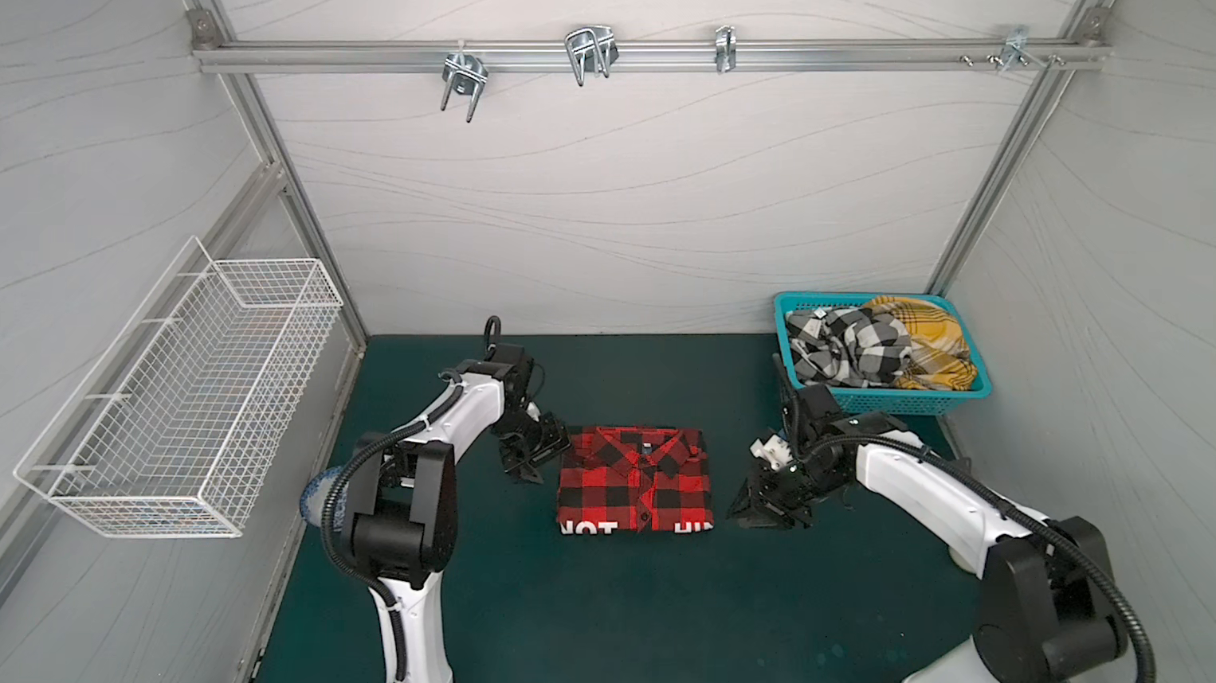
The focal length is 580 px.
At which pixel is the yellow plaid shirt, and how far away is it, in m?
(939, 357), 1.070 m
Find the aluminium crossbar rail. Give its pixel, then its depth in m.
(953, 54), 0.819 m
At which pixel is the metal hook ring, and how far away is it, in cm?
(726, 61), 80.5 cm
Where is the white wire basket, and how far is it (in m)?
(186, 423), 0.702 m
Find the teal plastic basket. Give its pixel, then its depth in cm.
(881, 353), 105.3 cm
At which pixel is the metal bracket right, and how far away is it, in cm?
(1016, 49), 79.0 cm
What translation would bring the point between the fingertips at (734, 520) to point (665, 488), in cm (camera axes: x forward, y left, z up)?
10.6, 9.2, 2.8
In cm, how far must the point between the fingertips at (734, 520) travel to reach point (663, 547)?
14.7
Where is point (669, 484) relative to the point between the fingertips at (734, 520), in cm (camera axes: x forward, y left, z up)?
12.3, 8.3, 3.2
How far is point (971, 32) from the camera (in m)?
0.83
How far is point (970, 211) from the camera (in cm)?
104.9
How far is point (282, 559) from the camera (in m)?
0.97
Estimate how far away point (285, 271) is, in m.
0.78
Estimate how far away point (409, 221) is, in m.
1.05
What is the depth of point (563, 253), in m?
1.12
